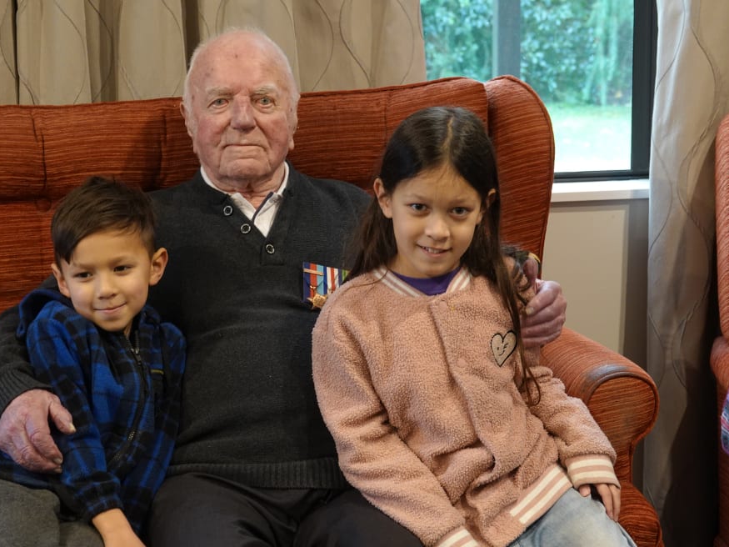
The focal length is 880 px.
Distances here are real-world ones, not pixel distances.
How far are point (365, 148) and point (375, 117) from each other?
70 mm

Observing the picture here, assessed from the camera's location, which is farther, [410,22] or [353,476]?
[410,22]

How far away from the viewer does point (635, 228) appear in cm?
246

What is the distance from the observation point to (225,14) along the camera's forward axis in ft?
6.93

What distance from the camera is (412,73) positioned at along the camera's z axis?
2235mm

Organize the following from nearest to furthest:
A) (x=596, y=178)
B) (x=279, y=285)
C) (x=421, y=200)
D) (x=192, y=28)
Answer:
1. (x=421, y=200)
2. (x=279, y=285)
3. (x=192, y=28)
4. (x=596, y=178)

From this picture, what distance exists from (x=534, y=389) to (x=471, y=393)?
166mm

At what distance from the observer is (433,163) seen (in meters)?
1.33

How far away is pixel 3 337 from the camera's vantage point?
1525mm

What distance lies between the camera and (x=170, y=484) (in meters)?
1.49

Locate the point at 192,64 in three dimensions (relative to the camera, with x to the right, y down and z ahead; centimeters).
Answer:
(-36, -44, 183)

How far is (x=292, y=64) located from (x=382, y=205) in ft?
2.73

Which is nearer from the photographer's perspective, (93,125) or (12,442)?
(12,442)

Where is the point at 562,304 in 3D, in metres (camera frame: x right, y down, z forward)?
(0.34, 0.05, 1.53)

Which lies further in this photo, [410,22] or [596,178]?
[596,178]

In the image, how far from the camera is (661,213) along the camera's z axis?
2.29 metres

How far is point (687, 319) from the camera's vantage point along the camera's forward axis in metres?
2.30

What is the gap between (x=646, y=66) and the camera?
8.70 ft

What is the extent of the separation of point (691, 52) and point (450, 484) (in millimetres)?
1381

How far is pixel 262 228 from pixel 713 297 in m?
1.27

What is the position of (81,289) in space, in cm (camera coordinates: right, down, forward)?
(-47, 3, 145)

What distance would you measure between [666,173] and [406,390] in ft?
3.94

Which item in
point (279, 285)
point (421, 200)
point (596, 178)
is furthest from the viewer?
point (596, 178)
